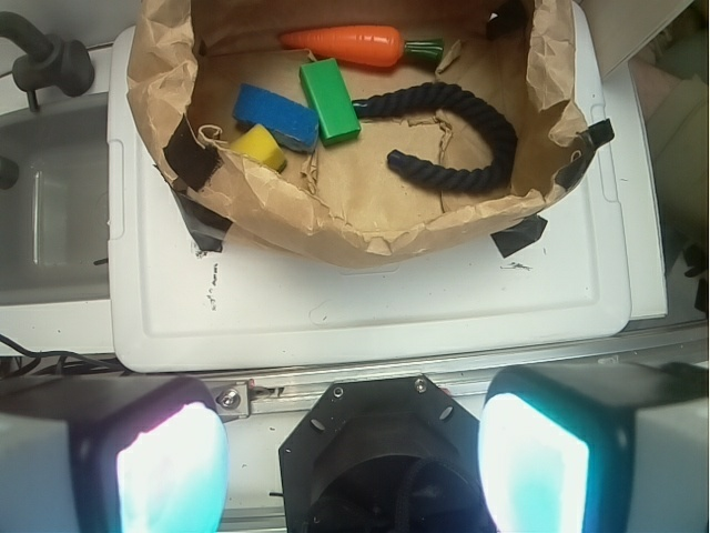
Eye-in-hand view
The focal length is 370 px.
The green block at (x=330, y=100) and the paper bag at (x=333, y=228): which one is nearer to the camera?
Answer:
The paper bag
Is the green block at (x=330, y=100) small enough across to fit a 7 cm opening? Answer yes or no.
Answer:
Yes
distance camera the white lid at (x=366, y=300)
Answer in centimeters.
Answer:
About 28.6 cm
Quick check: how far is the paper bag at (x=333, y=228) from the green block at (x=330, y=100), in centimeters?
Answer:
About 15.0 cm
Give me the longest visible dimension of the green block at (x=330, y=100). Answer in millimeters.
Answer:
About 67 mm
